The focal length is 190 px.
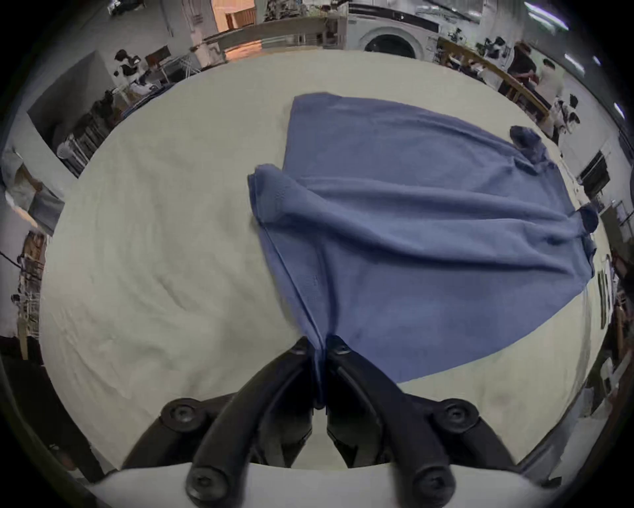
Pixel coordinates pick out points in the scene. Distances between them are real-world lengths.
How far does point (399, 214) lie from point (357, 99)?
15.4 centimetres

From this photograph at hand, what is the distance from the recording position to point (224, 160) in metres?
0.165

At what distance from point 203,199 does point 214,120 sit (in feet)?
0.507

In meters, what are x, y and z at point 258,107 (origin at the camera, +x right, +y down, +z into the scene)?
(-0.084, -0.209, 0.205)

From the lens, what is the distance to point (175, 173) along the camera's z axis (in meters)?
0.163

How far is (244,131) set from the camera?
0.597 ft

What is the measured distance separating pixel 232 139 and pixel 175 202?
0.316ft

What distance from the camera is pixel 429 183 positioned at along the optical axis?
0.161 metres

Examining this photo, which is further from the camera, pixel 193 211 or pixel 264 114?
pixel 264 114

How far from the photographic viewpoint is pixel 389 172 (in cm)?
16.4

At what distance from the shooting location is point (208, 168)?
16.1 centimetres

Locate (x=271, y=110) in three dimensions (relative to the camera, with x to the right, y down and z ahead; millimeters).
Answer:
(-61, -193, 199)

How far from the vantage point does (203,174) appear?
159mm

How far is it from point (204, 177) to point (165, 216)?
2.19 inches

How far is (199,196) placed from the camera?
153 millimetres

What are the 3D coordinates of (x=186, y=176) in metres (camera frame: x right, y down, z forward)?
(-0.140, -0.083, 0.159)

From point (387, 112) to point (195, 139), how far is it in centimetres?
24.4

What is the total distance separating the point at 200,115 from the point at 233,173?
188 mm

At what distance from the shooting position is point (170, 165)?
0.169 meters
